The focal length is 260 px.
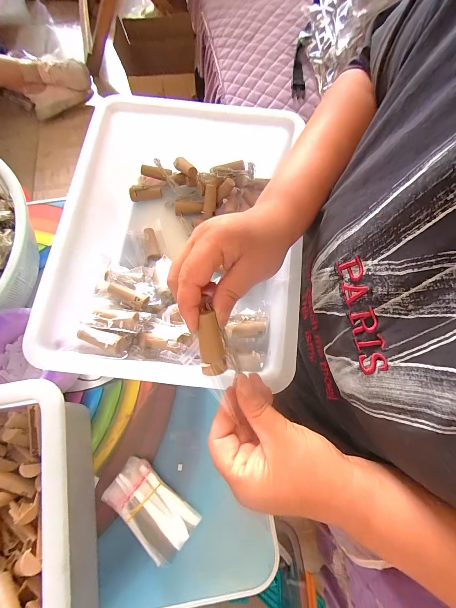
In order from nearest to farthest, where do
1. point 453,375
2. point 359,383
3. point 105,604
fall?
1. point 453,375
2. point 359,383
3. point 105,604

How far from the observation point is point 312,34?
0.579m

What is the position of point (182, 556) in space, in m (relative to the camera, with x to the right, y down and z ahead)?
(-0.055, 0.303, 0.316)

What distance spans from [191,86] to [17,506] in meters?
1.328

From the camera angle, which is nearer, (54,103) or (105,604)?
(105,604)

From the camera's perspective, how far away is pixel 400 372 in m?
0.178

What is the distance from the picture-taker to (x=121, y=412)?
0.363m

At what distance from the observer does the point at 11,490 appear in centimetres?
26.6

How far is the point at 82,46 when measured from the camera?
53.72 inches

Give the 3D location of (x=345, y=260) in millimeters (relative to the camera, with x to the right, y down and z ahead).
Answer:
(91, -33, 203)

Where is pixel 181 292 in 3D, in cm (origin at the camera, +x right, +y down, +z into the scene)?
(-3.4, -0.9, 19.4)

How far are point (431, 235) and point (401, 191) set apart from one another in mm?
33

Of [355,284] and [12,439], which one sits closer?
[355,284]

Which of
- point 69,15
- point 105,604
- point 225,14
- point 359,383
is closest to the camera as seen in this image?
point 359,383

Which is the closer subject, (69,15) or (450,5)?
(450,5)

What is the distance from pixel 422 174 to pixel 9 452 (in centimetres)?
45.2

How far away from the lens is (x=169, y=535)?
317mm

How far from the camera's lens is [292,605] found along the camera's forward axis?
0.610 m

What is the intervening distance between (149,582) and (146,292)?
0.352 m

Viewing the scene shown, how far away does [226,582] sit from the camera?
0.316 m

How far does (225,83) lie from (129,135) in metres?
0.372

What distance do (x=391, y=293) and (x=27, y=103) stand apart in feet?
5.005

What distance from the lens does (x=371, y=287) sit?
187mm
